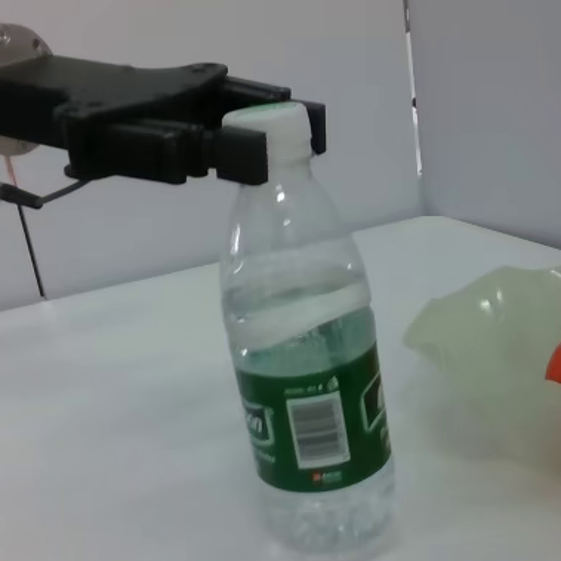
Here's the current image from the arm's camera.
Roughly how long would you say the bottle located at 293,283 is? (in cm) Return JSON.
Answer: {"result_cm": 19.1}
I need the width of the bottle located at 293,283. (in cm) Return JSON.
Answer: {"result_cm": 5.8}
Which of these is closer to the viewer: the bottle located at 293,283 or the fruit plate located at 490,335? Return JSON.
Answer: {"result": "bottle"}
